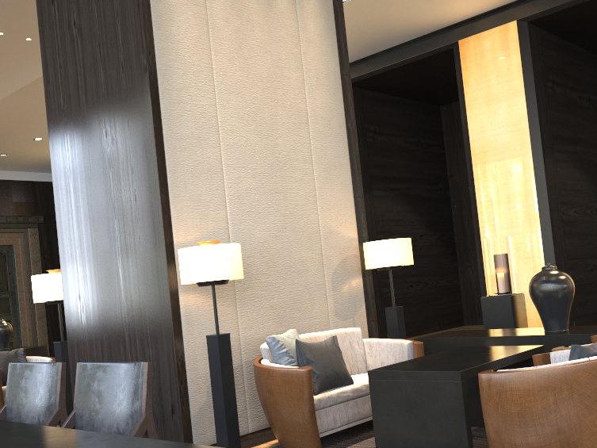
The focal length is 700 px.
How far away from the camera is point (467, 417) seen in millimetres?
3540

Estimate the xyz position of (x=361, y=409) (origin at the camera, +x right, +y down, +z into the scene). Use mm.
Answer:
(408, 1207, 4527)

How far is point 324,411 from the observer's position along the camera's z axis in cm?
427

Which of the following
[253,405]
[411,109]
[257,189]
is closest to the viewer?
[253,405]

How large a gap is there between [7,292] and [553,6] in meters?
12.6

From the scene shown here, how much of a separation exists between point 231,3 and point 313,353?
2522 millimetres

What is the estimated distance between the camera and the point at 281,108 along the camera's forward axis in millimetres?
5296

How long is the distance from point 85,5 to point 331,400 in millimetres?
3110

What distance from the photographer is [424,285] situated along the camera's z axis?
1224cm

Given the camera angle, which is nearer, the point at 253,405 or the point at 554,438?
the point at 554,438

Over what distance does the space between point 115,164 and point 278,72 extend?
58.1 inches

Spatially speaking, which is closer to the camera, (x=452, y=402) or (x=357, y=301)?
(x=452, y=402)

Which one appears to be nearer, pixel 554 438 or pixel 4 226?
pixel 554 438

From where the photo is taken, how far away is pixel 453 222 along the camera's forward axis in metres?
13.2

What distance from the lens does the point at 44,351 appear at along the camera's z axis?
34.6 feet

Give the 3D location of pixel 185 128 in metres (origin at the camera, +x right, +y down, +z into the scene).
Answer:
(-0.73, -0.62, 4.56)

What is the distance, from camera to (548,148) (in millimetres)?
9368

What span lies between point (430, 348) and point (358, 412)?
123cm

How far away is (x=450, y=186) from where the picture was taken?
1329 centimetres

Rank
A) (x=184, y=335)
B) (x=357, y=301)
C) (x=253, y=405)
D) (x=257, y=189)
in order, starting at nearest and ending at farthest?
(x=184, y=335) < (x=253, y=405) < (x=257, y=189) < (x=357, y=301)

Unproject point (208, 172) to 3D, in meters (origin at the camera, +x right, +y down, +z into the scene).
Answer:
(-0.59, -0.34, 4.66)

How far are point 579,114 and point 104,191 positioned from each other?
7924 millimetres

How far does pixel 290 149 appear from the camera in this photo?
5.31 metres
